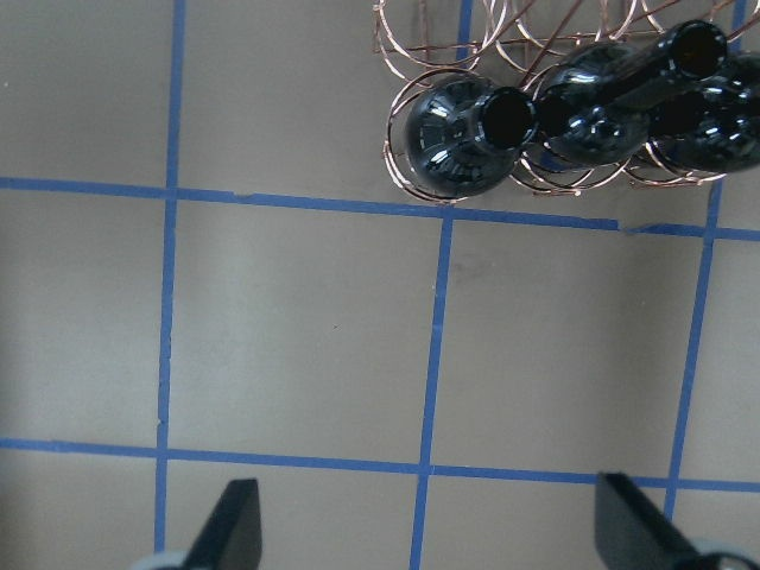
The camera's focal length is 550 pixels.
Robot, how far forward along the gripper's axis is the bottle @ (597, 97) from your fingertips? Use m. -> 0.151 metres
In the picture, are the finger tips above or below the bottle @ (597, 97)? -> below
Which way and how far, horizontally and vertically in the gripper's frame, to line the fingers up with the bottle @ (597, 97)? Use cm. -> 10.4 centimetres right / 14.7 centimetres up
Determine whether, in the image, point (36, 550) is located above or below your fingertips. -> below
